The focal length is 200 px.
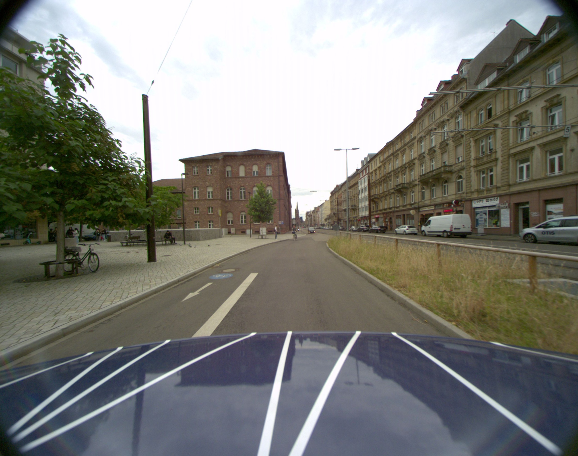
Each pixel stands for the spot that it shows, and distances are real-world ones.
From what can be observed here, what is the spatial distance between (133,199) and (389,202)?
152 feet

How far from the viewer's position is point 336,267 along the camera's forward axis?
315 inches

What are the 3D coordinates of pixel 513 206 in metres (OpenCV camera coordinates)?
(21.23, -2.31, 19.27)

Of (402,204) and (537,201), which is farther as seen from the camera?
(402,204)

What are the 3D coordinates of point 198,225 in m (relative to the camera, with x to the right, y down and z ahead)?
(-18.07, -0.93, 40.16)

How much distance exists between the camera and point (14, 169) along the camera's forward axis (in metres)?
6.18

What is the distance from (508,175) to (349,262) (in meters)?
22.9

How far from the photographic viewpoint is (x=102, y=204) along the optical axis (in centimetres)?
654

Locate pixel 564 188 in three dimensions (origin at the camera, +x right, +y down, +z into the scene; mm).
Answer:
(20960, -3185, 15509)

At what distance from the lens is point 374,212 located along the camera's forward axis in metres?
53.1

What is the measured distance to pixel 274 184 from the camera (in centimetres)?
4184

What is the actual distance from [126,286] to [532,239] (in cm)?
2258

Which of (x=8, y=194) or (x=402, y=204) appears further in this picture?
(x=402, y=204)

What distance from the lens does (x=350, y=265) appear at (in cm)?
770

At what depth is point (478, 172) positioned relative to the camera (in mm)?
22850

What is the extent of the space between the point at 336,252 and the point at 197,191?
36522 mm

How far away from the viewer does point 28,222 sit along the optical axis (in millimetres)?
4967

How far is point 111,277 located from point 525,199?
29793 mm

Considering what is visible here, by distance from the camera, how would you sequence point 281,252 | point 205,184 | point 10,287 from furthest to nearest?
point 205,184 → point 281,252 → point 10,287

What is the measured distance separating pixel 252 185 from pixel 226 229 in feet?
34.6

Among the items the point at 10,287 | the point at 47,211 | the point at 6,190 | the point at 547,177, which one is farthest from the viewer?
the point at 547,177

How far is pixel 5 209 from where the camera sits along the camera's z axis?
15.3ft

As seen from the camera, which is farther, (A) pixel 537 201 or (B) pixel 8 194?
(A) pixel 537 201
